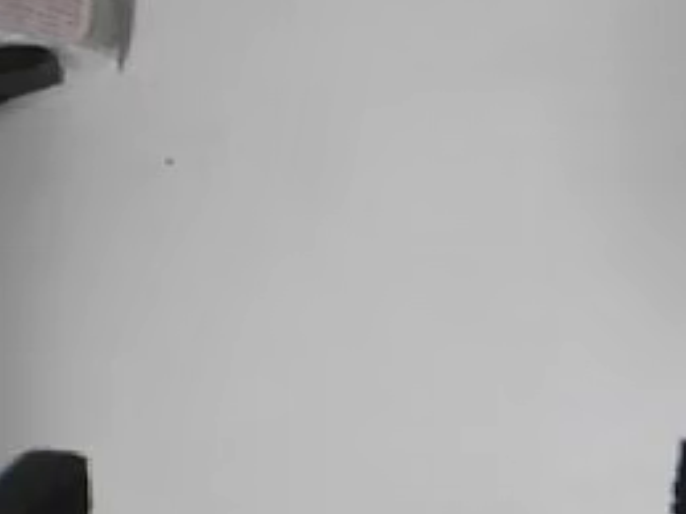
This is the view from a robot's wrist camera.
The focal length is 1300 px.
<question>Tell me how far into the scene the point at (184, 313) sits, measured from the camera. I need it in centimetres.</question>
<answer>42.0 centimetres.</answer>
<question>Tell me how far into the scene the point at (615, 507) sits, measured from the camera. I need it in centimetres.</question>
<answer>37.0 centimetres.</answer>
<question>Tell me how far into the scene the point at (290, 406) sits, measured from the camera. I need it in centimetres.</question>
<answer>40.7 centimetres.</answer>
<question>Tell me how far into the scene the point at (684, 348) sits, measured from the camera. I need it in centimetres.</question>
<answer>36.1 centimetres.</answer>
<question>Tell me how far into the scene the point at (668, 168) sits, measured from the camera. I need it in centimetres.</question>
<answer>36.1 centimetres.</answer>
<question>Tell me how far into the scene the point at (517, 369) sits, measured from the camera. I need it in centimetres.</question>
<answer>37.9 centimetres.</answer>
